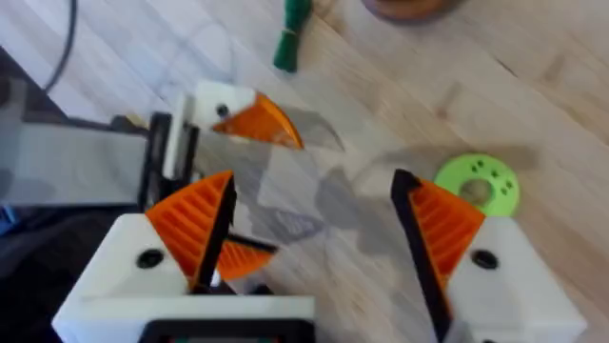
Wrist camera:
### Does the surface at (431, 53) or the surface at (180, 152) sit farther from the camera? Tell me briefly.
I'd go with the surface at (431, 53).

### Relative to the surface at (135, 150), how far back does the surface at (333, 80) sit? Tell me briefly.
6.4 inches.

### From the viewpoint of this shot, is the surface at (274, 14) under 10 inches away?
No

